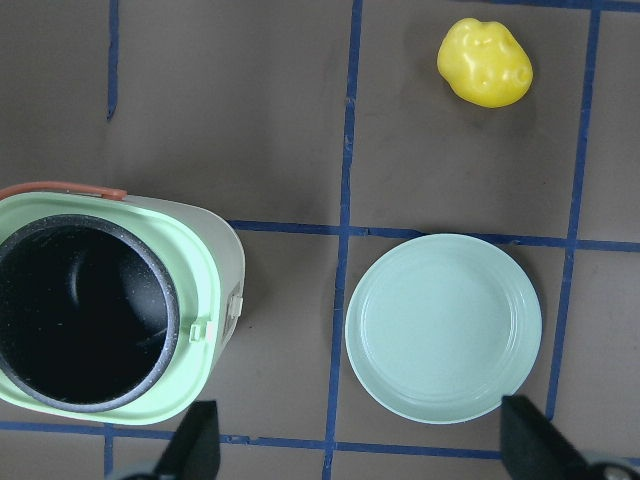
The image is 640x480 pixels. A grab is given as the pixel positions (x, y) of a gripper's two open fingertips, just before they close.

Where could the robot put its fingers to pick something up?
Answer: [[447, 102], [522, 45]]

